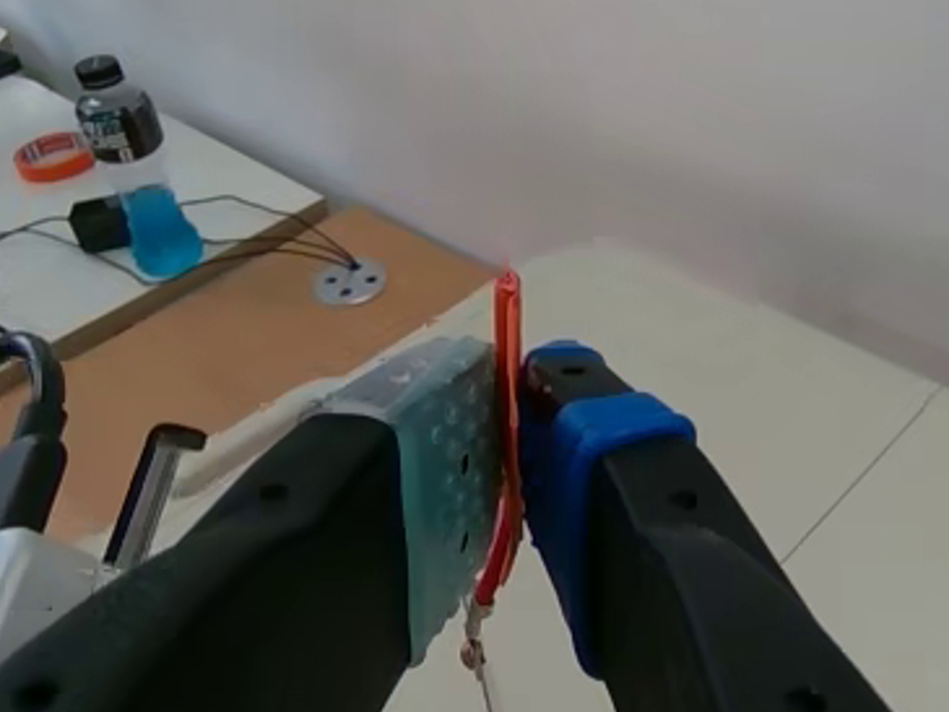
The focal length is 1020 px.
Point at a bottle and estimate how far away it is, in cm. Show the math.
Pixel: (120, 128)
Endpoints: (93, 58), (181, 275)
Size in pixels = √((181 - 93)² + (275 - 58)²) = 234 px
True size ≈ 22.9 cm
Distance = focal length × true size / size in pixels = 1020 × 22.9 / 234 = 99.8 cm
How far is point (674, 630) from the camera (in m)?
0.077
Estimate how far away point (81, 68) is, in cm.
92.4
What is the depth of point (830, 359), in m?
0.587
